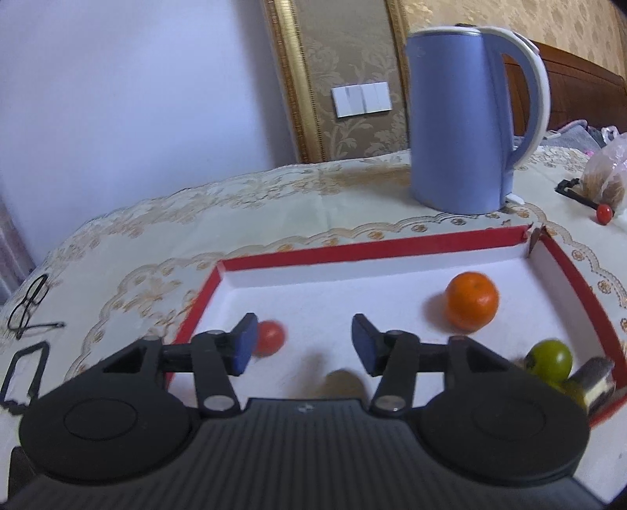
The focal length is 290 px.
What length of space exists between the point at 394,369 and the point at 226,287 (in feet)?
0.736

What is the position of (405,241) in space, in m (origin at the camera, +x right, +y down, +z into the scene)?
(0.086, -0.006, 0.242)

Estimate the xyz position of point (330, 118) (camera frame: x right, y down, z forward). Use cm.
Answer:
(6.9, -36.9, 76.7)

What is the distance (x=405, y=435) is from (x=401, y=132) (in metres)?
0.906

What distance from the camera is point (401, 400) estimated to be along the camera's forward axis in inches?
2.39

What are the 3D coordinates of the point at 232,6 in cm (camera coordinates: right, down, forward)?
(-21.7, -71.7, 61.8)

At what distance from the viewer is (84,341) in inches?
9.88

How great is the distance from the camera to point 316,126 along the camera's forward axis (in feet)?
2.496

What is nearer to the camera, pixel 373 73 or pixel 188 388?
pixel 188 388

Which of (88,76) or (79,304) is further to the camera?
(88,76)

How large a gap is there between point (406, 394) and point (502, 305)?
0.615 feet

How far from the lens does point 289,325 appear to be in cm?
22.9

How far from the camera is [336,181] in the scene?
1.560 ft

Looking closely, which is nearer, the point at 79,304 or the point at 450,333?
the point at 450,333

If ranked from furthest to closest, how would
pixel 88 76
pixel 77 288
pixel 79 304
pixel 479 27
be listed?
pixel 88 76, pixel 77 288, pixel 79 304, pixel 479 27

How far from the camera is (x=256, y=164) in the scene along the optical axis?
88.3 centimetres

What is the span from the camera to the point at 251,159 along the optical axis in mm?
872

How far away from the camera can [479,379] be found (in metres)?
0.061

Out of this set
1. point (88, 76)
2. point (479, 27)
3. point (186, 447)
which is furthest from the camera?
point (88, 76)

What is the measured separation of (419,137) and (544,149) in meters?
0.458

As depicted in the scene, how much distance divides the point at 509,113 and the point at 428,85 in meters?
0.104

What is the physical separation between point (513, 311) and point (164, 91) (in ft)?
3.119

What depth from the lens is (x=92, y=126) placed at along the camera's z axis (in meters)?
0.701
